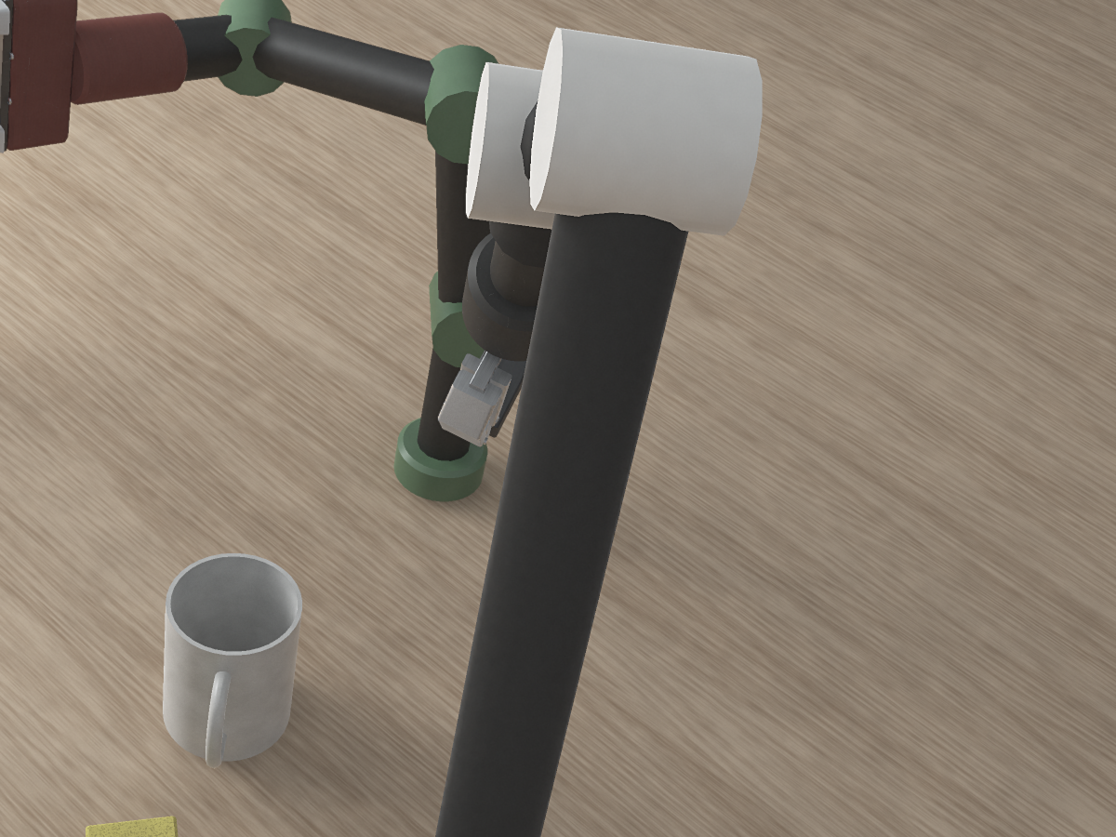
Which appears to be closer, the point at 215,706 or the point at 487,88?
the point at 487,88

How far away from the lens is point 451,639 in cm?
116.4

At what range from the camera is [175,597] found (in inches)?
40.00

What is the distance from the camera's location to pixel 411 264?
59.13 inches

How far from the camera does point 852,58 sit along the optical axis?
2007 mm

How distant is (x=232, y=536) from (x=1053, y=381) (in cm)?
83.8

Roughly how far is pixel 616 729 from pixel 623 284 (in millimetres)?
600

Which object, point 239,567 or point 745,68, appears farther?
point 239,567

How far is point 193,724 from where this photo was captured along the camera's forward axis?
102.7 cm

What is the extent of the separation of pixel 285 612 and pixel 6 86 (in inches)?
15.74

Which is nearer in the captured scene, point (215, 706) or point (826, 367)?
point (215, 706)

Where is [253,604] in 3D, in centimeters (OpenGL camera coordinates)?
(-21.0, -12.8, -106.7)

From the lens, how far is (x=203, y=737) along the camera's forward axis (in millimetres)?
1033

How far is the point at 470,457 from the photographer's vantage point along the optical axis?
1264 mm

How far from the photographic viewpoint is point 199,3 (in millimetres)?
1801

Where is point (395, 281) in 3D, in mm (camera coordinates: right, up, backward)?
(-155, 131, -1478)

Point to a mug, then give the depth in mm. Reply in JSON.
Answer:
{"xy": [230, 681], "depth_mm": 985}

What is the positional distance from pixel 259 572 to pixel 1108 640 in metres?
0.711
